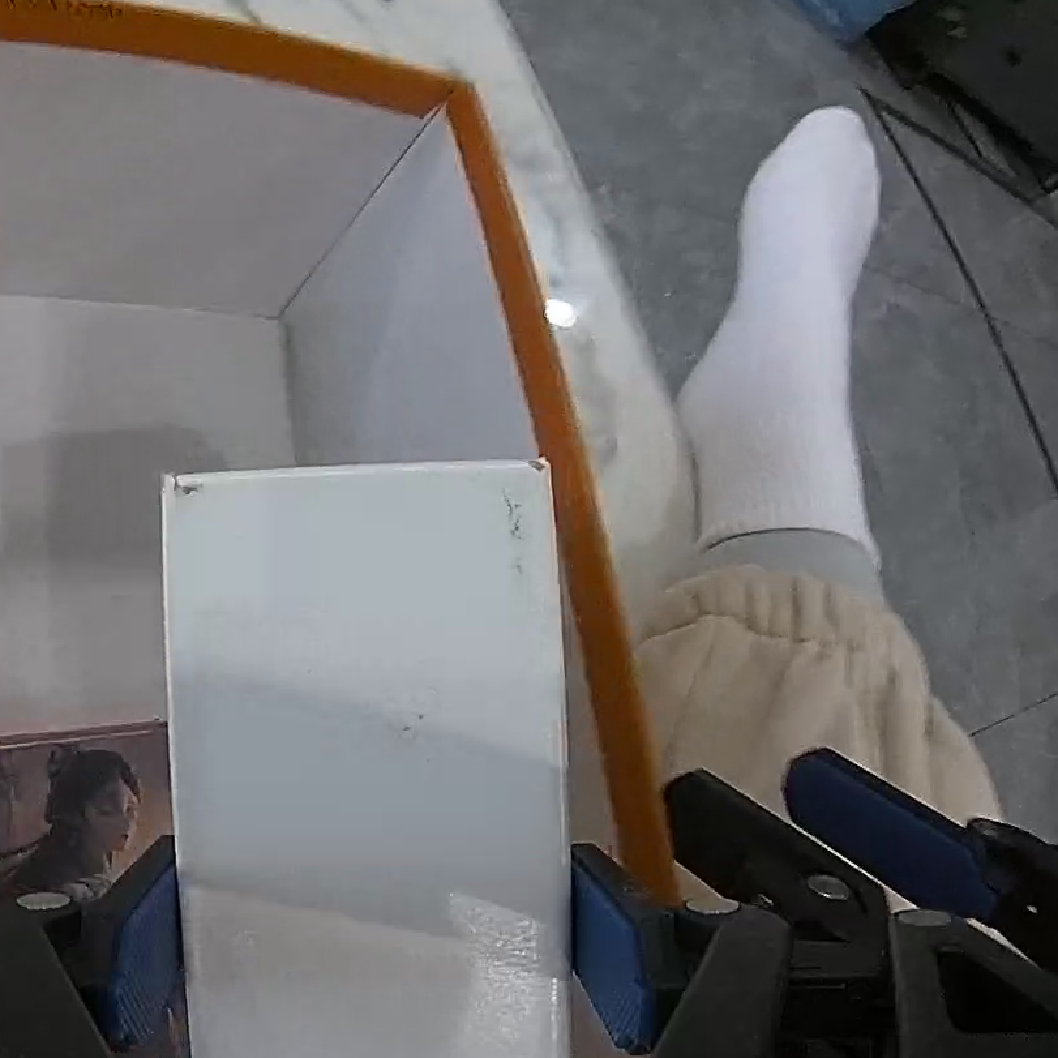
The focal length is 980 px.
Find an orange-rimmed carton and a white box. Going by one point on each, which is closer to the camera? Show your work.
Orange-rimmed carton: pixel (16, 42), depth: about 17.2 cm
White box: pixel (368, 789), depth: about 13.0 cm
Compare the depths: 13.0 < 17.2
Closer: white box
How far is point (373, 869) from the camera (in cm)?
13.0
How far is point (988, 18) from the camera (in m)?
1.792
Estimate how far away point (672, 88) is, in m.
1.339
